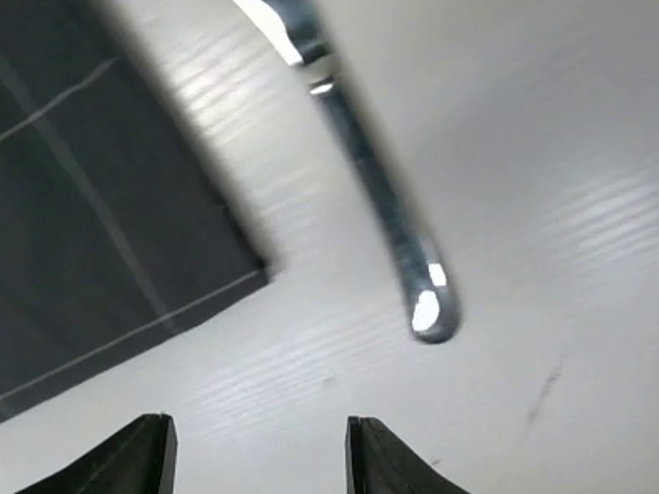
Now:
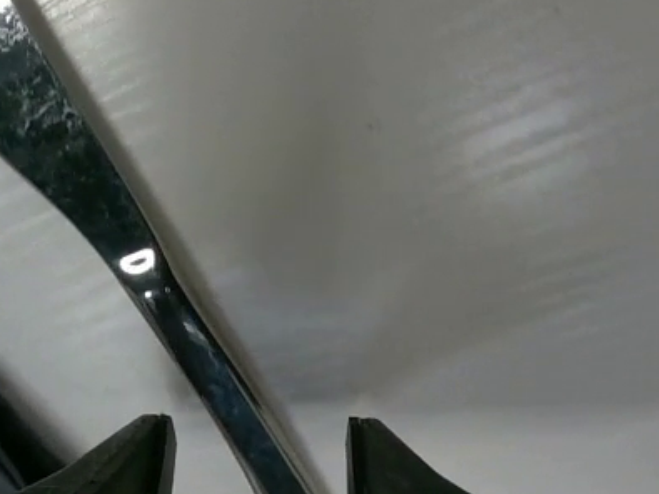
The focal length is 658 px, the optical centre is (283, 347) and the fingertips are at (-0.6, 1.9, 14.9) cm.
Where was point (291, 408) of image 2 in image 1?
[419, 181]
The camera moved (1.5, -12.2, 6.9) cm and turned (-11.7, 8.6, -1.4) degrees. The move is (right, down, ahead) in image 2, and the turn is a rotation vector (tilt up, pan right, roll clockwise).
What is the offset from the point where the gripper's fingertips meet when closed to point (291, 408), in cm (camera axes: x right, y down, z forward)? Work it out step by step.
Same point in image 1: (419, 181)
Lens distortion: small
With the camera's turn undone = (419, 181) rotated by (11.7, -8.6, 1.4) degrees = (330, 36)
Disparity in y = 36 − 408 = -372 px
Pixels from centre = 36 − 347 = -311 px
Depth = (focal length × move down − pixels from centre × move ahead) ÷ disparity = (658 × (-12.2) − (-311) × 6.9) ÷ (-372) = (-8027.6 − (-2145.9)) ÷ (-372) = -5881.7 ÷ (-372) = 15.8 cm
Right of the camera = (x − centre x) × depth ÷ focal length = (291 − 283) × 15.8 ÷ 658 = 0.2 cm
Down from the camera = (y − centre y) × depth ÷ focal length = (408 − 347) × 15.8 ÷ 658 = 1.5 cm
From the fingertips = (right, down, depth) − fingertips = (0.2, 1.5, 15.8) − (-0.6, 1.9, 14.9) = (0.8, -0.4, 0.9) cm
Would closing now pinch that exact spot? maybe
